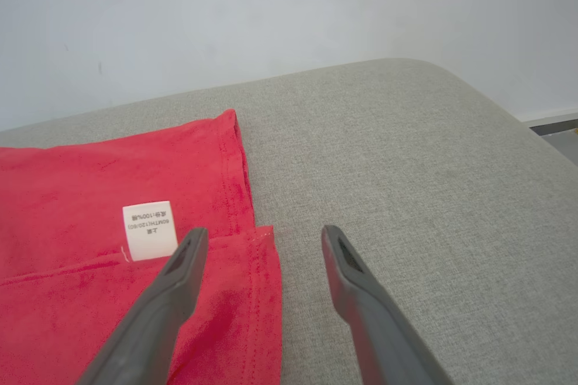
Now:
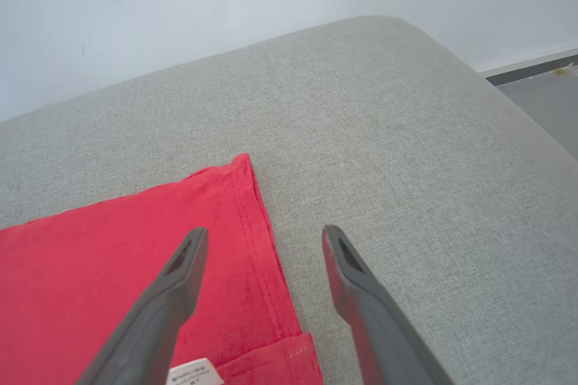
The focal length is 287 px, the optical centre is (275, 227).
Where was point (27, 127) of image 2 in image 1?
[21, 139]
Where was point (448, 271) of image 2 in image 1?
[531, 366]
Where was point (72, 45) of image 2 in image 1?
[88, 62]
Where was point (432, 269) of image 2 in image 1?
[511, 362]
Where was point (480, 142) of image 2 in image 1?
[545, 199]
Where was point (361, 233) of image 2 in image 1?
[415, 304]
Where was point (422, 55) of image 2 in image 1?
[463, 99]
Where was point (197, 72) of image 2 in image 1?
[217, 98]
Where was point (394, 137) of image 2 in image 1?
[444, 185]
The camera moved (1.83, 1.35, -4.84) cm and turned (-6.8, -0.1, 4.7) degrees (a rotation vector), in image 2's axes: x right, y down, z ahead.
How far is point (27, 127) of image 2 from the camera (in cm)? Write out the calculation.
In image 1: (21, 139)
Lens distortion: too large to triangulate
Depth by eye ≈ 34.2 cm
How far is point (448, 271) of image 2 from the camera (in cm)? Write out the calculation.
In image 1: (531, 366)
Lens distortion: too large to triangulate
Depth by eye ≈ 19.9 cm
